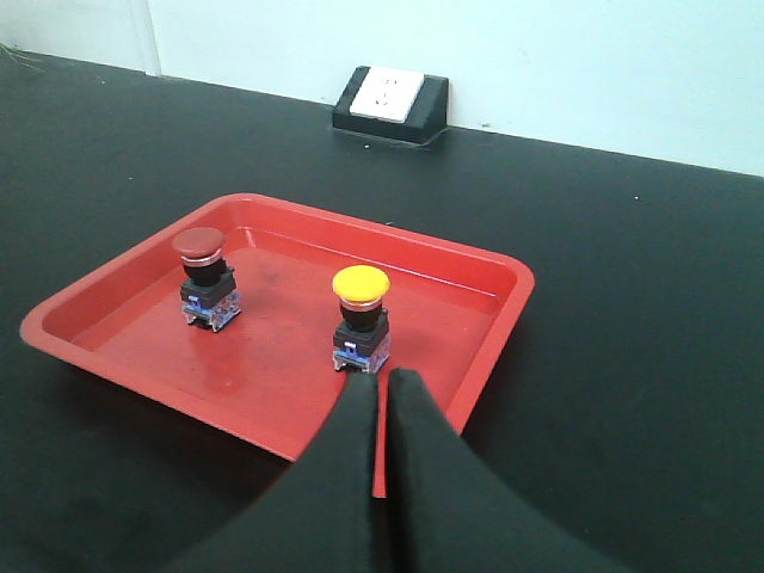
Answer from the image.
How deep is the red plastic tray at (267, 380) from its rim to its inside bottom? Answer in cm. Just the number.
3.0
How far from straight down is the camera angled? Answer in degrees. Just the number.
54
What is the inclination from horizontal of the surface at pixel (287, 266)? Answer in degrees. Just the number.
2
